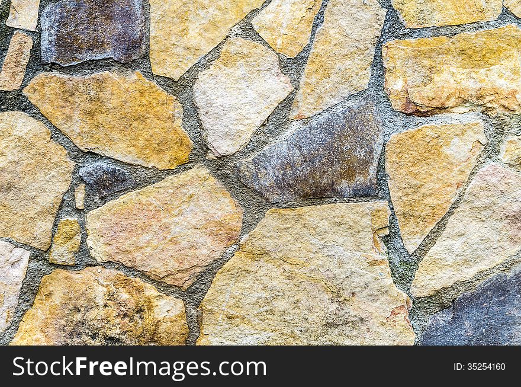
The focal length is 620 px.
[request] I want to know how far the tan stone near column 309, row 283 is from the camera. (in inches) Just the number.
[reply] 45.3
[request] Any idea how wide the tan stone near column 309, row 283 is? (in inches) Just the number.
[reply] 13.8
